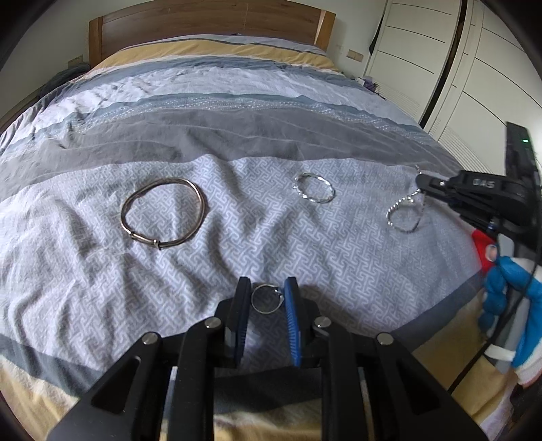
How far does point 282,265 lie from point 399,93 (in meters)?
1.79

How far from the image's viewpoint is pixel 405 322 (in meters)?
0.12

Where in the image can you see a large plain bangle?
[162, 213]

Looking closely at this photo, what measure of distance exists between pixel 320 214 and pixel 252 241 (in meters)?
0.06

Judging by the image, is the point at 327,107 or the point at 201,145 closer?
the point at 201,145

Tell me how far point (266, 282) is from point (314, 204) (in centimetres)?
8.2

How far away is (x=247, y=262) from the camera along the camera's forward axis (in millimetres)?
132

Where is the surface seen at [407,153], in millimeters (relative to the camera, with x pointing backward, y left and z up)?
(-292, -246, 132)

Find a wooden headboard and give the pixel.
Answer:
(210, 26)

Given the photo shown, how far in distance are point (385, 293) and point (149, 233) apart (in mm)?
178

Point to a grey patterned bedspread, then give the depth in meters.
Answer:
[305, 244], 0.148 meters

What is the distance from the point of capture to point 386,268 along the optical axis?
145mm

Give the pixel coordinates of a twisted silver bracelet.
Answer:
[313, 188]

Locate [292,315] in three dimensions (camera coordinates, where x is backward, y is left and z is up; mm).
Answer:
(-82, -10, -37)

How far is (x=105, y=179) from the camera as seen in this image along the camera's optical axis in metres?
0.15

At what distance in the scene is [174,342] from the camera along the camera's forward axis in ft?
0.21

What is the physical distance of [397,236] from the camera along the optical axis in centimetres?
16.7

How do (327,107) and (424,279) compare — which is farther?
(327,107)

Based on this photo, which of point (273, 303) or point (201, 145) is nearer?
point (273, 303)

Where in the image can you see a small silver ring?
[266,299]

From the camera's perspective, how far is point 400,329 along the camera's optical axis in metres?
0.12

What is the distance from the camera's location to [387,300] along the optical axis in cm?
12.9
